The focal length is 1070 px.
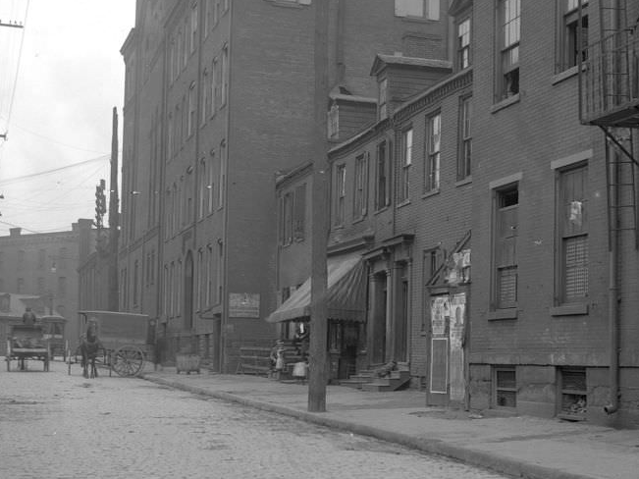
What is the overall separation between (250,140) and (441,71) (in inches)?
449

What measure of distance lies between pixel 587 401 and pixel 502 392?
2641 millimetres

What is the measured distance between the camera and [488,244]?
61.2ft

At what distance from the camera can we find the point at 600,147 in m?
15.5

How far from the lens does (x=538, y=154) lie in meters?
17.2

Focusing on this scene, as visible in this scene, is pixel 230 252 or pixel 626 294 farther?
pixel 230 252

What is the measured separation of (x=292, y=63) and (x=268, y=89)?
1457 millimetres

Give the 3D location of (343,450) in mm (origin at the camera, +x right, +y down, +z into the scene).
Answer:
(300, 2678, 13502)

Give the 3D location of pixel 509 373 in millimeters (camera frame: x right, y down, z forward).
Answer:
(3219, 2265, 17963)

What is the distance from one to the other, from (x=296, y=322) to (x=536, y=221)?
18314mm

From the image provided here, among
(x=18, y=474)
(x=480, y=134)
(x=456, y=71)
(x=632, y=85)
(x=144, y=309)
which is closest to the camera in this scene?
(x=18, y=474)

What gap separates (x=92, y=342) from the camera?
114 feet

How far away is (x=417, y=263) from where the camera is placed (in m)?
26.2

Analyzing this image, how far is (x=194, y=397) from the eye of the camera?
81.9 feet

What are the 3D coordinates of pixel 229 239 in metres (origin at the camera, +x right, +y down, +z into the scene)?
(-3.40, -0.02, 40.11)

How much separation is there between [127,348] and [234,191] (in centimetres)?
725

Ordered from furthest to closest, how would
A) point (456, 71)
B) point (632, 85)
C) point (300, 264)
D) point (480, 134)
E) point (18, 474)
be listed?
1. point (300, 264)
2. point (456, 71)
3. point (480, 134)
4. point (632, 85)
5. point (18, 474)

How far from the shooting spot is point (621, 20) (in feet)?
50.1

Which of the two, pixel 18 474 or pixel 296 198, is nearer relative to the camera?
pixel 18 474

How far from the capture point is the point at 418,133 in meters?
26.7

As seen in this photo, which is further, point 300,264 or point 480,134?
point 300,264

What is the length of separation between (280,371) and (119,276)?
129 ft

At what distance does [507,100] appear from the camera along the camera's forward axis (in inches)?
717
